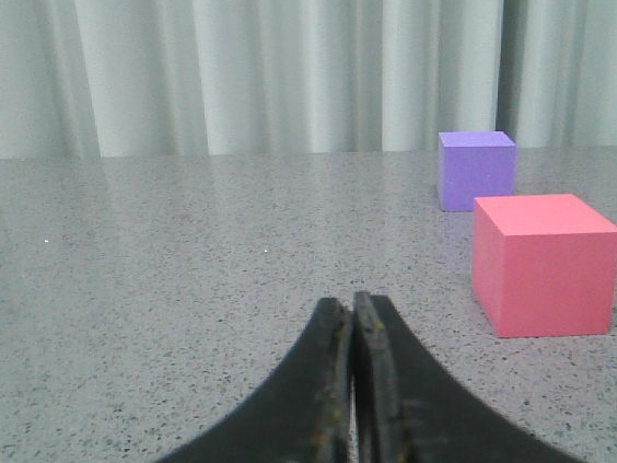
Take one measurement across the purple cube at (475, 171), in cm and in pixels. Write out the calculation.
Actual size: about 6.4 cm
Endpoints: (439, 171), (514, 171)
Size in pixels = 514 - 439 = 75 px
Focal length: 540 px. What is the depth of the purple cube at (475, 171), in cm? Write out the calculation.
Distance = focal length * actual size / size in pixels = 540 * 6.4 / 75 = 46.1 cm
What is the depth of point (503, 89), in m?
0.71
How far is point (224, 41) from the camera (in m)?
0.67
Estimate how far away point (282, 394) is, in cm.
7.8
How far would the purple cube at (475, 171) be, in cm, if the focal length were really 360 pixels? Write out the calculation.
Distance = focal length * actual size / size in pixels = 360 * 6.4 / 75 = 30.7 cm
